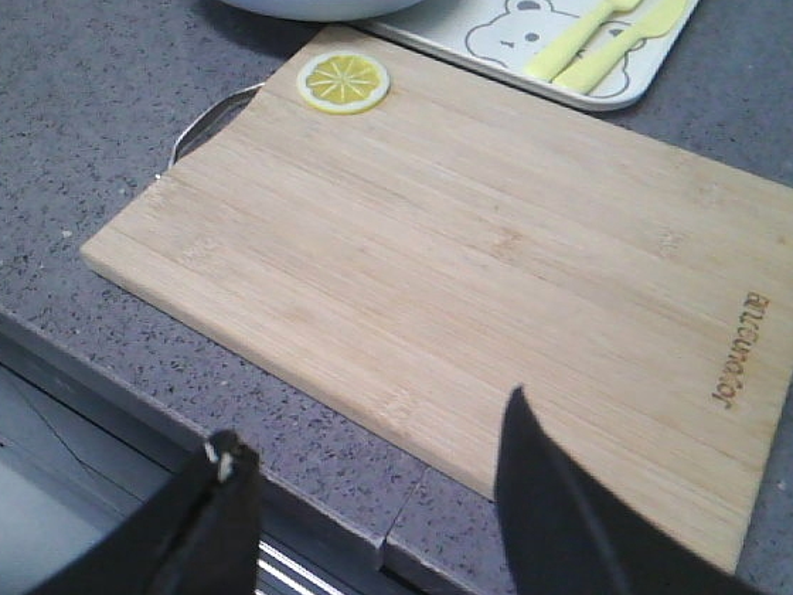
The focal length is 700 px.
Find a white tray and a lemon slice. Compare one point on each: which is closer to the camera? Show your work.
White tray: pixel (497, 12), depth ≈ 50.8 cm
Lemon slice: pixel (340, 82), depth ≈ 43.4 cm
Comparison: 43.4 < 50.8
Answer: lemon slice
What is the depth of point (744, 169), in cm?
41.9
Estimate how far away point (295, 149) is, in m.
0.403
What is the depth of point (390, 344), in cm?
32.7
